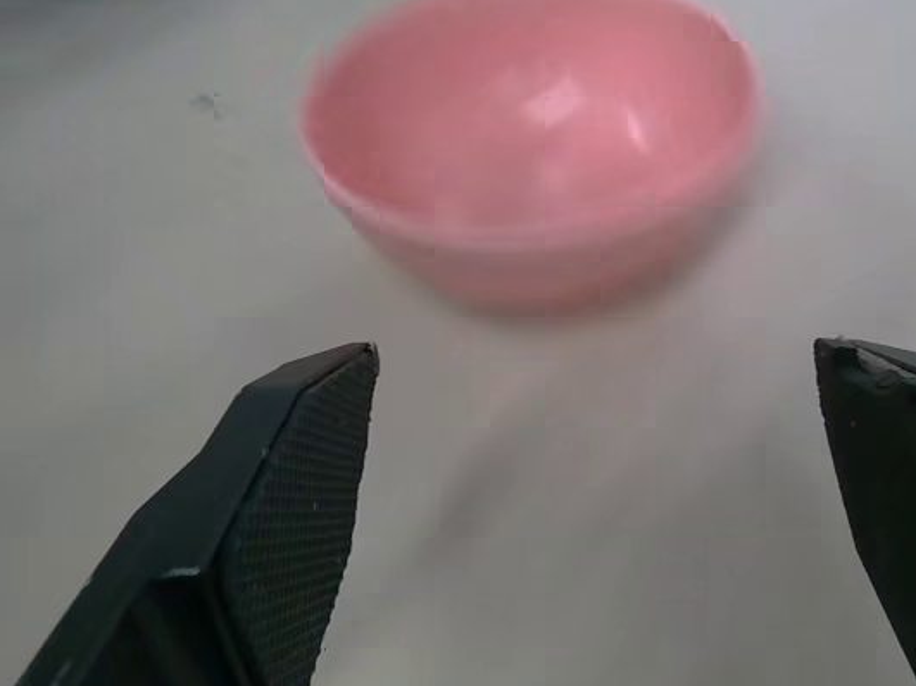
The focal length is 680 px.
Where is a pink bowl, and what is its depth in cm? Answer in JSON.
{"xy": [532, 135], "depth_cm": 24.0}
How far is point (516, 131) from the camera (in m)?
0.24
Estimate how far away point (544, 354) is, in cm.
19.4
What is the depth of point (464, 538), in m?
0.16
